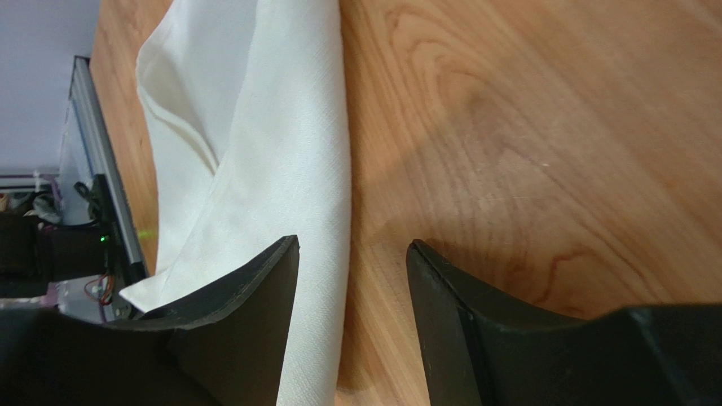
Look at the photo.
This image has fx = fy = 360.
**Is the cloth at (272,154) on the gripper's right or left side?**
Left

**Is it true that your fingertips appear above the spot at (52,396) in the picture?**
Yes

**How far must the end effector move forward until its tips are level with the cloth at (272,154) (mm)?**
Around 65 millimetres

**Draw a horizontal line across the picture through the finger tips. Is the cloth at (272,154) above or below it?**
Above

